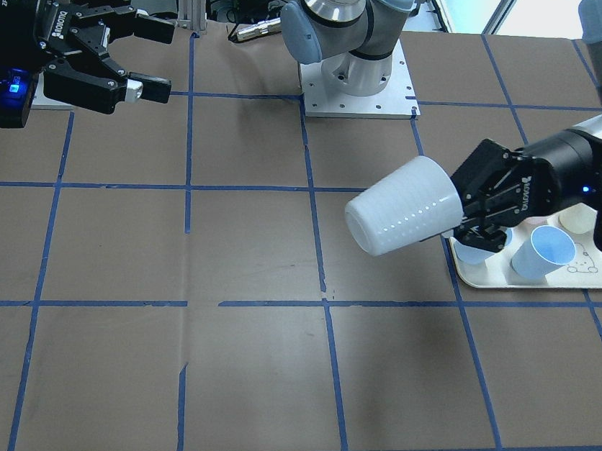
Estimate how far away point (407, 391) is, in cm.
79.7
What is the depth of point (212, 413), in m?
0.765
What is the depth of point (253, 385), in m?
0.792
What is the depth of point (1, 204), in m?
0.932
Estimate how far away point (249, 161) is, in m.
1.003
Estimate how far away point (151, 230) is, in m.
0.918
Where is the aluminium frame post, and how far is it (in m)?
(192, 14), 1.160 m
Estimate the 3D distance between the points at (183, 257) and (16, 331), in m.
0.299
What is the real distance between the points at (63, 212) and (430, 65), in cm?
88.3
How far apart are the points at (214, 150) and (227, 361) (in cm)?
42.9
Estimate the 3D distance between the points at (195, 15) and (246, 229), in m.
0.559
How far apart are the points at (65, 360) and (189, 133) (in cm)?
50.1
